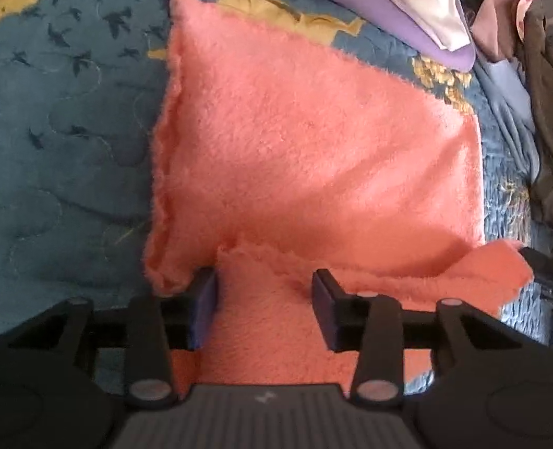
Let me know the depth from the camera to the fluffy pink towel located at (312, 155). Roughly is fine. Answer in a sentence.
The fluffy pink towel located at (312, 155) sits 8 inches from the camera.

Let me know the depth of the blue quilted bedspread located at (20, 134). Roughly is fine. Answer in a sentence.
The blue quilted bedspread located at (20, 134) sits 5 inches from the camera.

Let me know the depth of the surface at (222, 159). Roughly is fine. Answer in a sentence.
The surface at (222, 159) sits 7 inches from the camera.

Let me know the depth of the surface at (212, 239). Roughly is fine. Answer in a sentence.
The surface at (212, 239) sits 6 inches from the camera.

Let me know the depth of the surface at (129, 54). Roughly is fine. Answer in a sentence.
The surface at (129, 54) sits 6 inches from the camera.

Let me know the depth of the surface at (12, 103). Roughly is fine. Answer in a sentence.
The surface at (12, 103) sits 5 inches from the camera.

